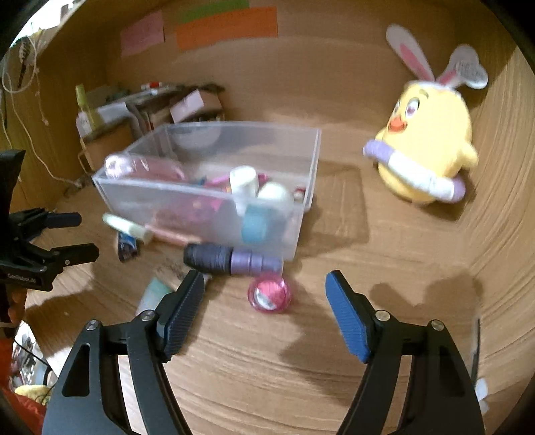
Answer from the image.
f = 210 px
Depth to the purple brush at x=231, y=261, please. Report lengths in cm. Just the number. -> 17.1
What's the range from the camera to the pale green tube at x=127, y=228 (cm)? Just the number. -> 20.4
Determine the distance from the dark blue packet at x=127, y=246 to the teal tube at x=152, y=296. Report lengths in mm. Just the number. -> 85
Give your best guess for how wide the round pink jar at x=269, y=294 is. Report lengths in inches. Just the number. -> 1.4
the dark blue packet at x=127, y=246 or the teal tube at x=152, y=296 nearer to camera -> teal tube
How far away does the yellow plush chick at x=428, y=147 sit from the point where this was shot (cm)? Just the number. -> 16.7
